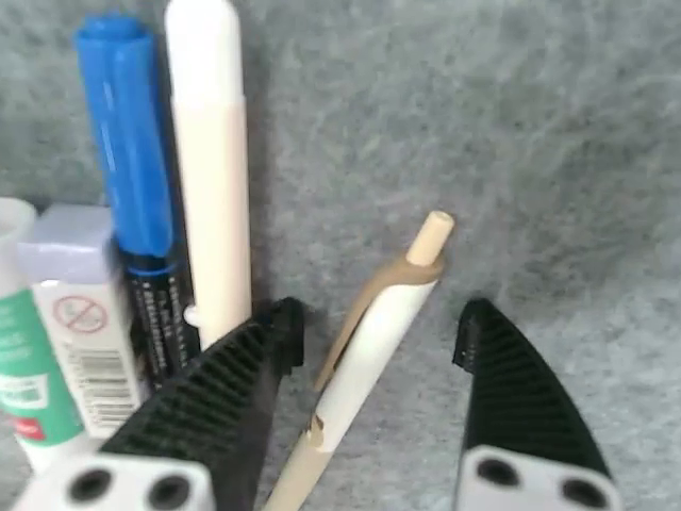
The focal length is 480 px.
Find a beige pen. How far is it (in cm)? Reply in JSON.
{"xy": [372, 340], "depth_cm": 11.1}
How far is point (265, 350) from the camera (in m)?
0.102
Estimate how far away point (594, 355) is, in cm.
11.8
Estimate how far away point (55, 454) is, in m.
0.120
